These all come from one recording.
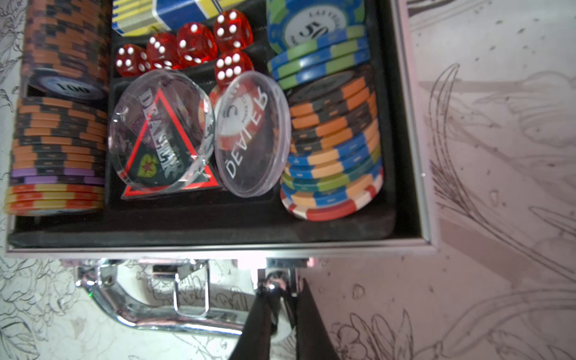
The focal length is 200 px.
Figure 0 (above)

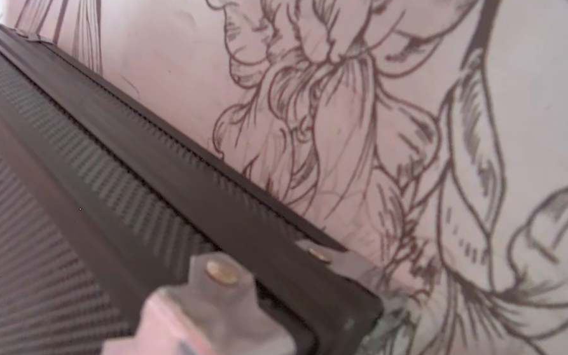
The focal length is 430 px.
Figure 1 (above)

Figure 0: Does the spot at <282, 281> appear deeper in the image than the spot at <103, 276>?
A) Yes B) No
B

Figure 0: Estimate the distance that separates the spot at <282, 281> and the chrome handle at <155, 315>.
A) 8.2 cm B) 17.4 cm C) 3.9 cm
A

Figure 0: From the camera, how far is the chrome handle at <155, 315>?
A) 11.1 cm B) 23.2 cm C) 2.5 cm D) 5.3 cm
A

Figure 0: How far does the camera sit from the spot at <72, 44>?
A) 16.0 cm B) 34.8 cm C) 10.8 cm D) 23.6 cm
C

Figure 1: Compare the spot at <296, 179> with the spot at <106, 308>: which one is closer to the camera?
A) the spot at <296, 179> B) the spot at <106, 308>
B

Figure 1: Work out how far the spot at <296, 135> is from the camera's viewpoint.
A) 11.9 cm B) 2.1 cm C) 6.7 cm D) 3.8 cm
A

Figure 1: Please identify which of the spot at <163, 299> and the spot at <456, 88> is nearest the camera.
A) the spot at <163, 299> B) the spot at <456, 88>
A

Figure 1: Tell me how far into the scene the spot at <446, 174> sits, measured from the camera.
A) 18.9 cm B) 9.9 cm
B

